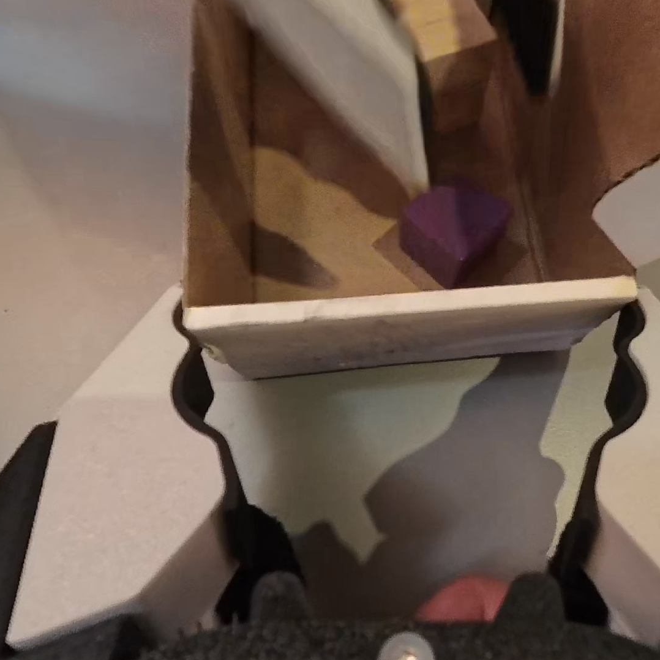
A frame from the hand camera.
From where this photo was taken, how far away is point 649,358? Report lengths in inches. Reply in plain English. Point 649,358 sits 3 inches from the camera.
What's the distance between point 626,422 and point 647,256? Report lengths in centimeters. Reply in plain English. The straight-line distance between point 626,422 and point 647,256 is 4 centimeters.
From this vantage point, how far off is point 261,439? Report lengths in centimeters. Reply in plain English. The z-distance from the camera to point 261,439 is 16 centimeters.
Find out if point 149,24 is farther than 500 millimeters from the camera No
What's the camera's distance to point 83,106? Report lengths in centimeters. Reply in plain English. Point 83,106 appears at a camera distance of 21 centimeters.
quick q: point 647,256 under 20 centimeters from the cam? Yes
